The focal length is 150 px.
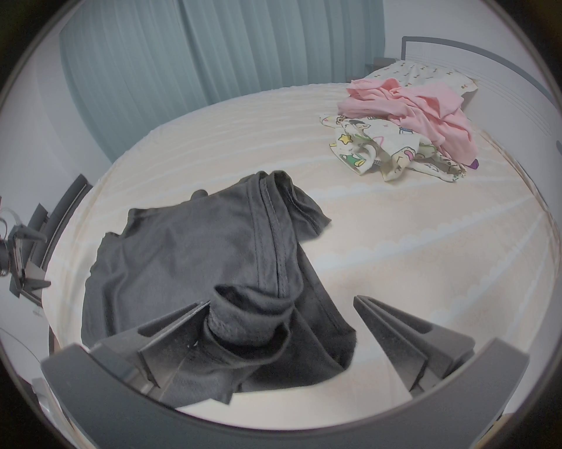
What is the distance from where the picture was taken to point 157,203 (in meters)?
0.219

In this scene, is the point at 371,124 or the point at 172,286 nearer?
the point at 172,286

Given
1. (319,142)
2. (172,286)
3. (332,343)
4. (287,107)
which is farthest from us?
(287,107)

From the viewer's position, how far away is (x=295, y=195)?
5.45 inches

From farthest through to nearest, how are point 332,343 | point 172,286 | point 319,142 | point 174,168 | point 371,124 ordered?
point 174,168 → point 319,142 → point 371,124 → point 172,286 → point 332,343

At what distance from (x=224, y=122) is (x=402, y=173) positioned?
51.3 cm

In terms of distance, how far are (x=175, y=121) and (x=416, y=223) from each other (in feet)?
4.310

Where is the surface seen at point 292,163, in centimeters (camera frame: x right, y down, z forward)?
(1.8, -9.1, 21.5)

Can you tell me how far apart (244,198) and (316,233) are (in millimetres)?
76

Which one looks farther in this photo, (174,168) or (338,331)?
(174,168)

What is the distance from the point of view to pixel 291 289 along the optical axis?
109mm

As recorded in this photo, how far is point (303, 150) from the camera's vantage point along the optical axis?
9.20 inches

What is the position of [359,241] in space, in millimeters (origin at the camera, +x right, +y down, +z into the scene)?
(74, 15, 132)

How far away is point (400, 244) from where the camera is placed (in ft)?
0.401

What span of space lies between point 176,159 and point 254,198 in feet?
1.064

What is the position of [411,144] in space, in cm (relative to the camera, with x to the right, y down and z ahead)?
(15.4, -9.4, 13.0)

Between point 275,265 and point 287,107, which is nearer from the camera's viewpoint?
point 275,265

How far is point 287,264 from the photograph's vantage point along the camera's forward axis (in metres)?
0.117

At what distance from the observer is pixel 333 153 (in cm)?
21.8

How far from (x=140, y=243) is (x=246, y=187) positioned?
157 mm

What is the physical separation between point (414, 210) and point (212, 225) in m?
0.220

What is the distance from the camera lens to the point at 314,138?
258 mm

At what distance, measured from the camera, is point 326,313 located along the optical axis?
0.099 meters
